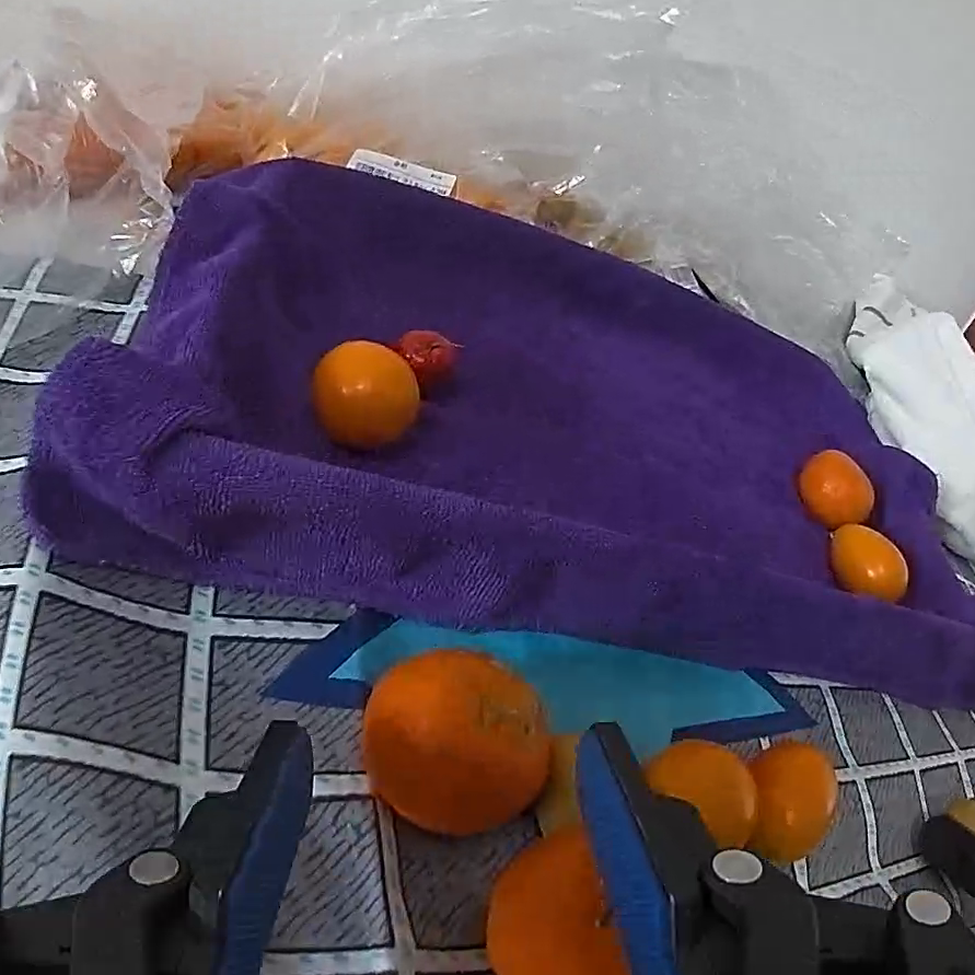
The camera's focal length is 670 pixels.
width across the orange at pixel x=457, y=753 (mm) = 39
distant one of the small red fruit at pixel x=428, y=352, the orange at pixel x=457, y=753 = small red fruit
